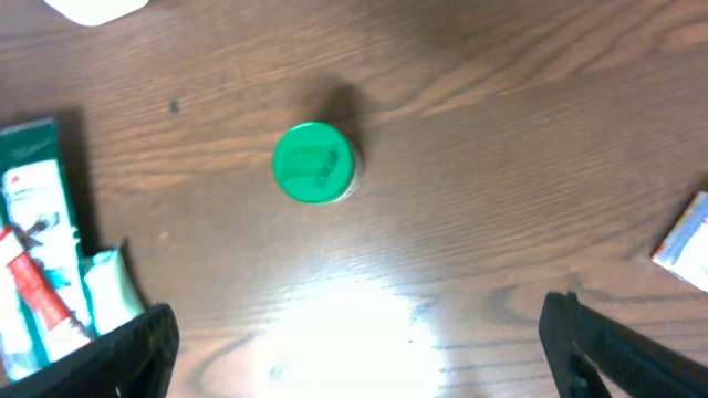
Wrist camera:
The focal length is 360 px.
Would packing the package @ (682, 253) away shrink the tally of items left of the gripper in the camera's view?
no
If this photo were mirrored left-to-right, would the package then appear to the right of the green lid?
no
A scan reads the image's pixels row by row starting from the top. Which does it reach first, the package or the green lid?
the green lid
